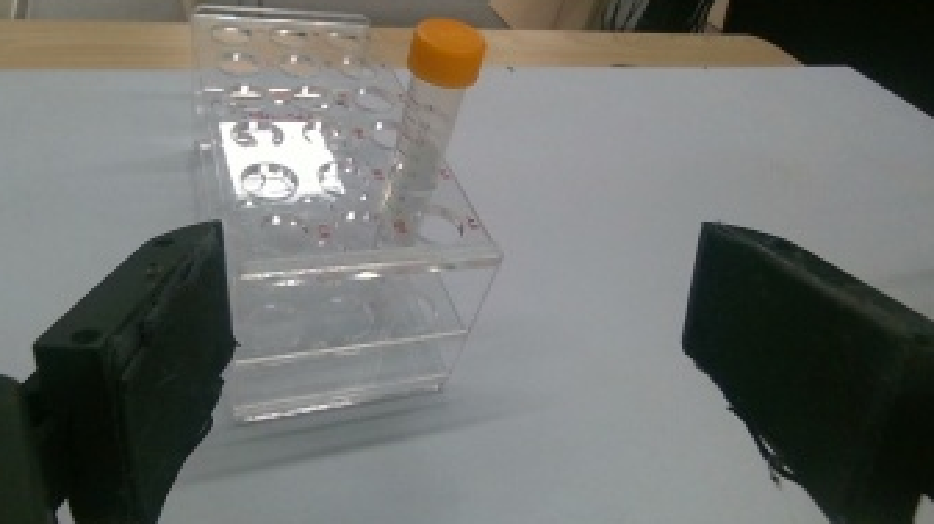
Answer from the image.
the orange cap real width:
2cm
